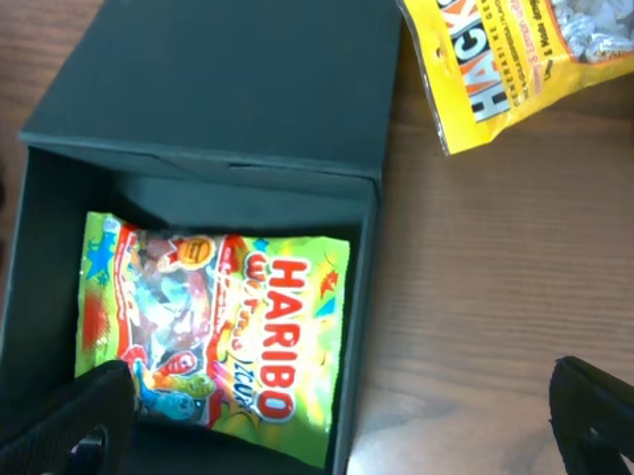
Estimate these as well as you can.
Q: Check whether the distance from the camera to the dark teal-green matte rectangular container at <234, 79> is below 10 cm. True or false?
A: false
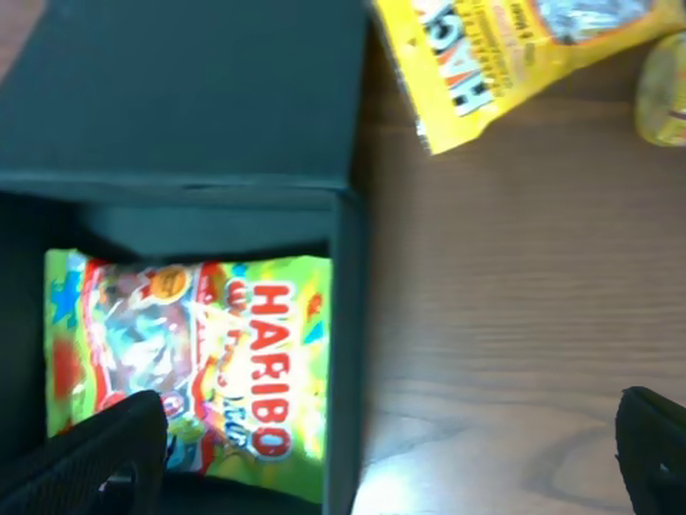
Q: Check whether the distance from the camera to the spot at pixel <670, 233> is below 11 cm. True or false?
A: false
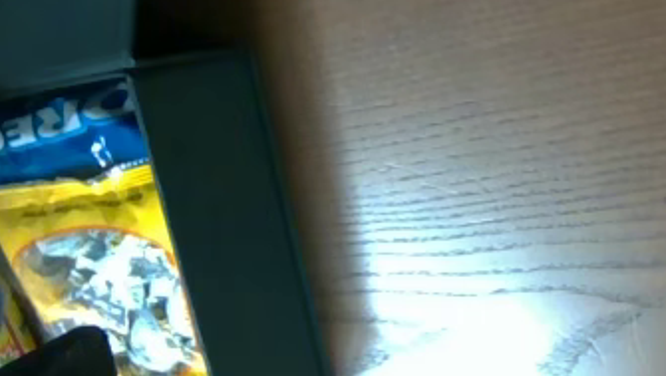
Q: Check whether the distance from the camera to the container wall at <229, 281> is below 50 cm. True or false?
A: true
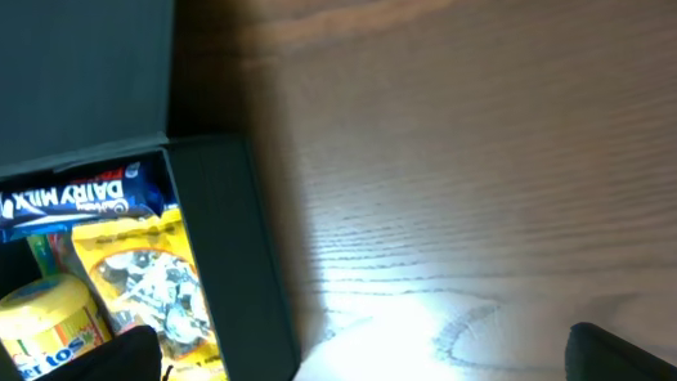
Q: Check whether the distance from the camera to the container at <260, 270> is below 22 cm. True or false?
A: false
